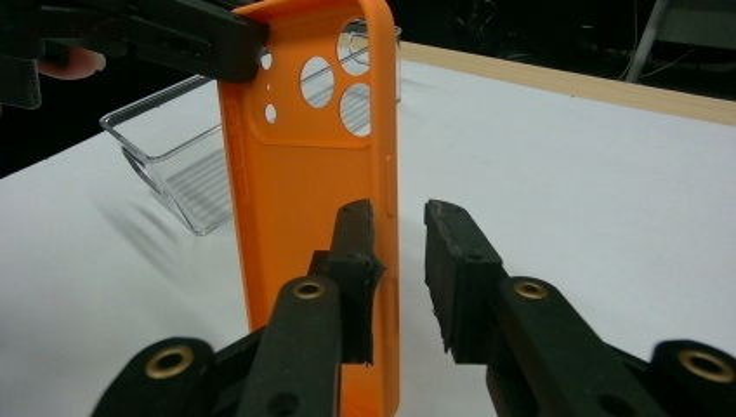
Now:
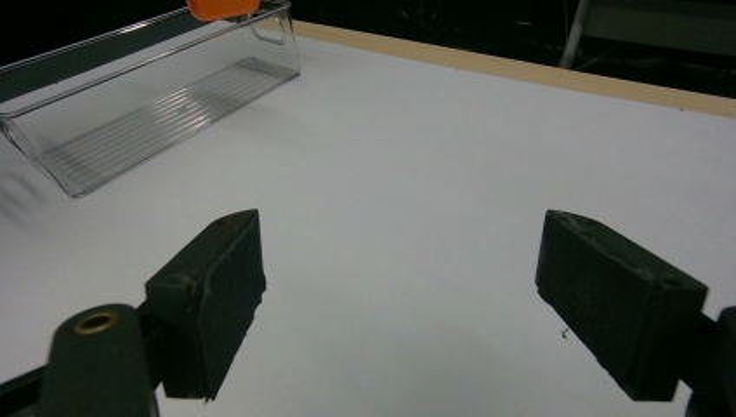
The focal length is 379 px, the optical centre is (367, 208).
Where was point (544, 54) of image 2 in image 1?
[605, 60]
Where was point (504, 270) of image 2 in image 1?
hidden
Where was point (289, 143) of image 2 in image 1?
[410, 180]
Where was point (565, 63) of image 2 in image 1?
[634, 71]
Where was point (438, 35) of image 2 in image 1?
[491, 40]
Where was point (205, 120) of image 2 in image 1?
hidden
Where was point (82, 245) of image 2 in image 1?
[220, 291]
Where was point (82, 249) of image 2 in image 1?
[221, 295]
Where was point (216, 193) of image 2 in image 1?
hidden
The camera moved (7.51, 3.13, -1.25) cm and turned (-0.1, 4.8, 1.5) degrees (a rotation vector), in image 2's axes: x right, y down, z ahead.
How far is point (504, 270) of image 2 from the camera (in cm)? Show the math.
In image 1: hidden, so can't triangulate
Estimated depth ≈ 21.2 cm
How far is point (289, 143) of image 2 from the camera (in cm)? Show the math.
In image 1: (410, 180)
Lens distortion: small
Corrected for the turn = (410, 180) rotated by (0.1, -4.8, -1.5) degrees = (377, 179)
Disparity in x = 377 − 289 = 88 px
Pixels from centre = 377 − 367 = 10 px
Depth = (focal length × move right − pixels from centre × move ahead) / disparity = (379 × 7.51 − 10 × (-1.25)) / 88 = (2846.29 − (-12.5)) / 88 = 2858.79 / 88 = 32.5 cm
